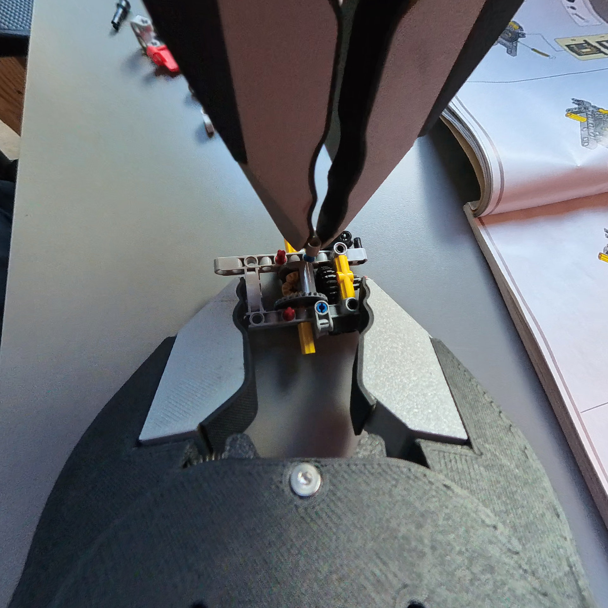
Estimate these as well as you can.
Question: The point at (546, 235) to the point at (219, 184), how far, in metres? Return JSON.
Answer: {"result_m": 0.221}

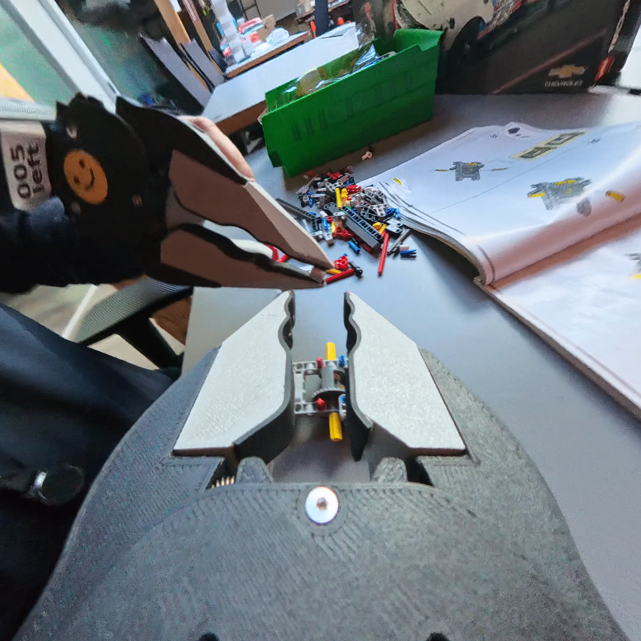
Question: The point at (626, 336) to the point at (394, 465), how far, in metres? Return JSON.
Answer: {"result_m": 0.193}

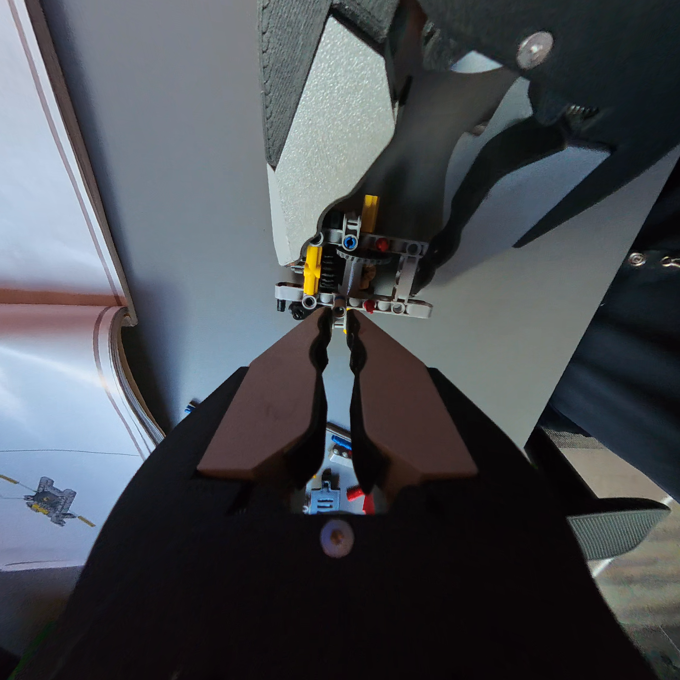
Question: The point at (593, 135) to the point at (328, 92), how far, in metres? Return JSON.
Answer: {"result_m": 0.067}

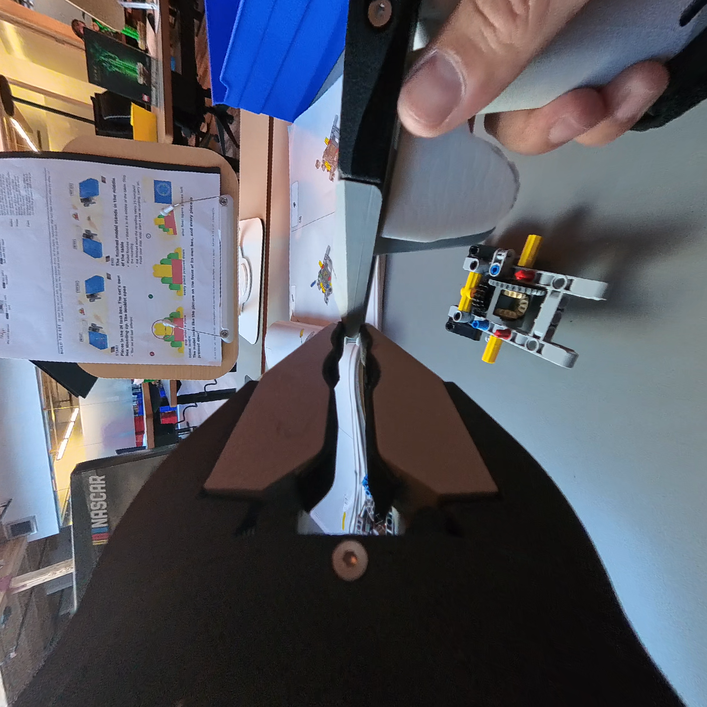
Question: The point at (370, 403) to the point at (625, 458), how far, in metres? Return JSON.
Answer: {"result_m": 0.141}

